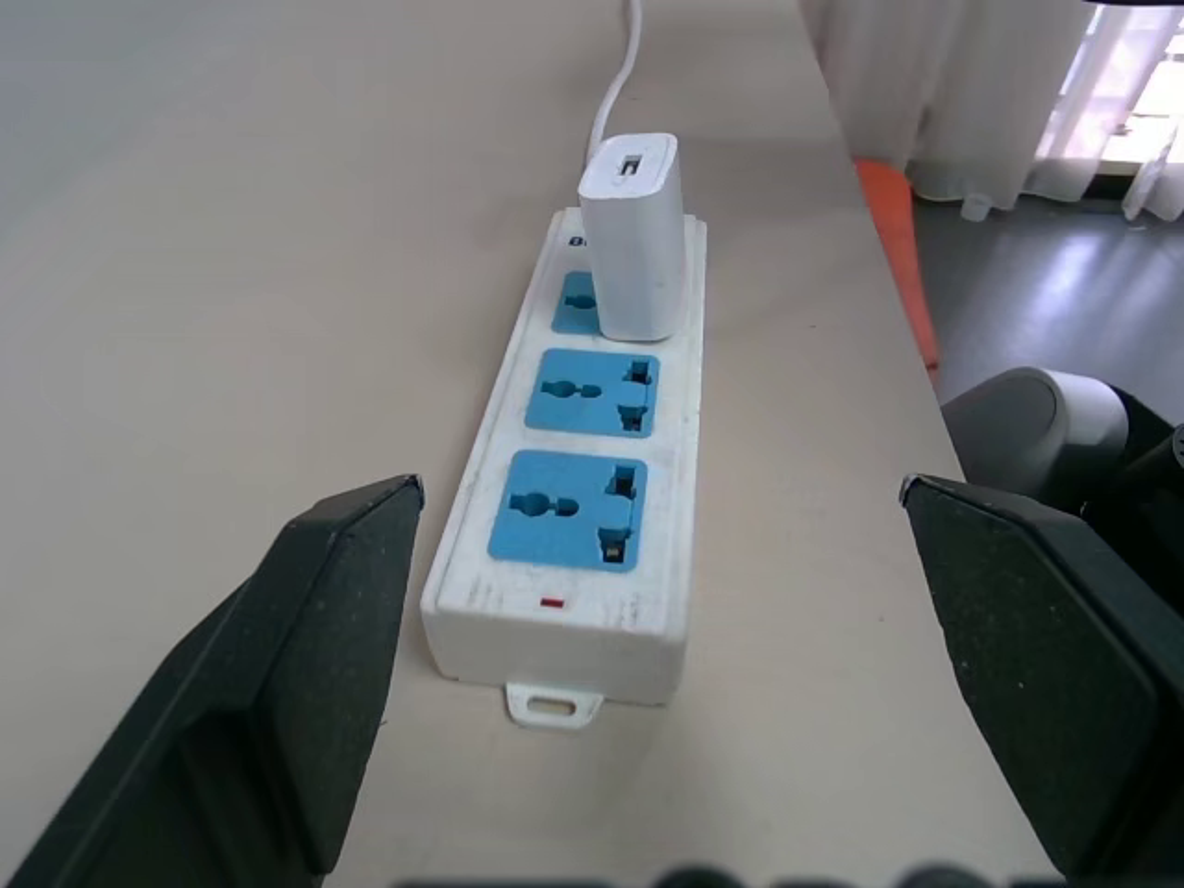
Q: Ignore everything else; how wide is the white charger near (631, 189)?
A: The width across the white charger near (631, 189) works out to 2.5 cm.
Q: From the image, estimate how long the white charger near (631, 189) really is.
A: The longest side of the white charger near (631, 189) is approximately 5.3 cm.
Q: At what distance from the camera does the power strip near (557, 592) appear?
A: Looking through the camera, the power strip near (557, 592) is about 15.2 cm away.
